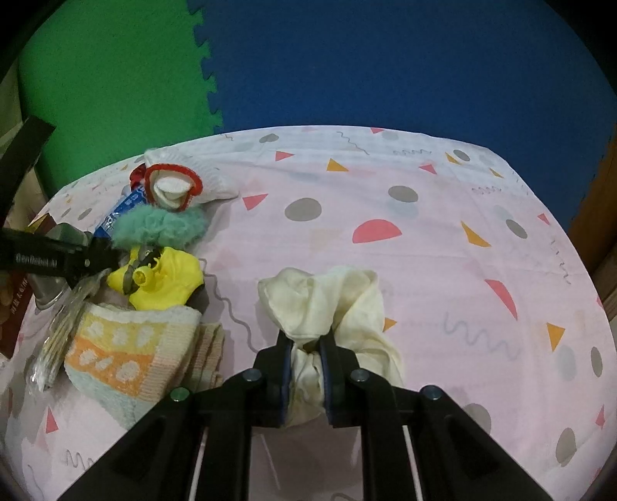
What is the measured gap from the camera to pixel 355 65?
0.275m

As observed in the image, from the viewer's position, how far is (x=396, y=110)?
1.057 ft

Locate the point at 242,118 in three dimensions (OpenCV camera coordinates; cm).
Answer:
(-11.5, -27.2, 36.6)

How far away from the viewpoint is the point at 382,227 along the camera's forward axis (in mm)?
184

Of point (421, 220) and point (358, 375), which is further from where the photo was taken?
point (421, 220)

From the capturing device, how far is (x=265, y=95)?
0.331m

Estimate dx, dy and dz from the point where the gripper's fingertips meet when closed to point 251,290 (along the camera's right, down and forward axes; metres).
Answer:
(-0.036, -0.021, 0.022)

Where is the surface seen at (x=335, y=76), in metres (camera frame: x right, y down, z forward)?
(0.050, -0.311, 0.295)

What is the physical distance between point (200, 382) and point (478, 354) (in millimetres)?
157

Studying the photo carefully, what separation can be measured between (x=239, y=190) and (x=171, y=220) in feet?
0.320

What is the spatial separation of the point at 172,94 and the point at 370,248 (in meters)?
0.472

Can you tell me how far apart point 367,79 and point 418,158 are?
0.167 m

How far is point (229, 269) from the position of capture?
0.537 ft

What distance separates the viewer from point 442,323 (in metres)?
0.126

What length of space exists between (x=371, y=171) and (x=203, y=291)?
215mm

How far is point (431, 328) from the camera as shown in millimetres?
125

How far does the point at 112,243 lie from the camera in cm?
14.4

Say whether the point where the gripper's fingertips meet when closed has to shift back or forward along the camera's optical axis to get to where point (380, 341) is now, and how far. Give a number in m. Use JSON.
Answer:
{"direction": "back", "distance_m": 0.023}

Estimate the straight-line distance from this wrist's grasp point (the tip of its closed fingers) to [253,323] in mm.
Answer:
32

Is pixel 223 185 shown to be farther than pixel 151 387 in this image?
Yes

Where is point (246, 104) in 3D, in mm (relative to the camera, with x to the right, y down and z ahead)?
(-105, -291, 346)

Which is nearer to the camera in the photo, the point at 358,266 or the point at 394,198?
the point at 358,266

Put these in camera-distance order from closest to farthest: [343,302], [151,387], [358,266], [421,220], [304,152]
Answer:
[151,387] < [343,302] < [358,266] < [421,220] < [304,152]

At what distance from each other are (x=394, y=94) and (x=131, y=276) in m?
0.435

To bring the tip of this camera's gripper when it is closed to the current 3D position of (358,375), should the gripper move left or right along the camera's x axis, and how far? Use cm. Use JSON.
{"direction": "right", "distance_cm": 1.8}

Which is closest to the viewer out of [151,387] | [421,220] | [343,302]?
[151,387]

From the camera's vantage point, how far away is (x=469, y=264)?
0.506 ft
